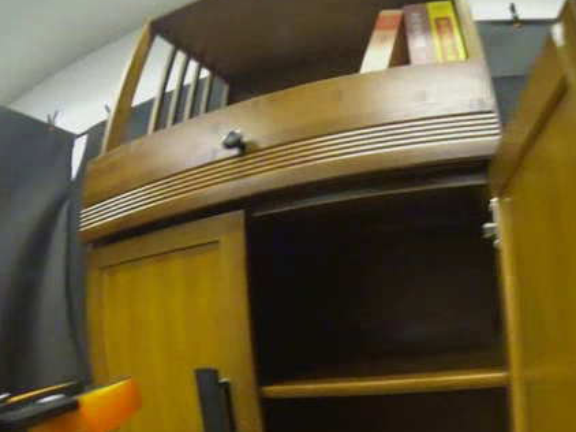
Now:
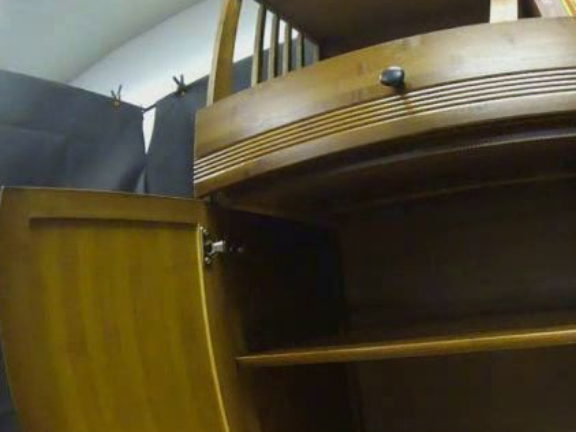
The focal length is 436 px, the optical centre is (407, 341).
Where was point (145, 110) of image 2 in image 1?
[77, 136]
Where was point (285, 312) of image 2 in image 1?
hidden
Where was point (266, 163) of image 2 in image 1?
[138, 216]
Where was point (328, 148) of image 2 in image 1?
[180, 205]
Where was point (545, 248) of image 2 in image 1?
[410, 291]
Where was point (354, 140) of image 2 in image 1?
[200, 198]
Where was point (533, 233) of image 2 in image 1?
[400, 276]
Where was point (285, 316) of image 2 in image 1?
hidden
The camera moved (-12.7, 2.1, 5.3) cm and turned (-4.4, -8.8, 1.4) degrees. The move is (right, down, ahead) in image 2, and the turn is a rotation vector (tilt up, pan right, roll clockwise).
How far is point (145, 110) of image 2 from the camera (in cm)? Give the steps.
In image 1: (77, 136)
Lens distortion: too large to triangulate
Depth by eye: about 115.3 cm
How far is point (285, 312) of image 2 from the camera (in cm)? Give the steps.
In image 1: hidden, so can't triangulate
Depth by eye: about 69.1 cm
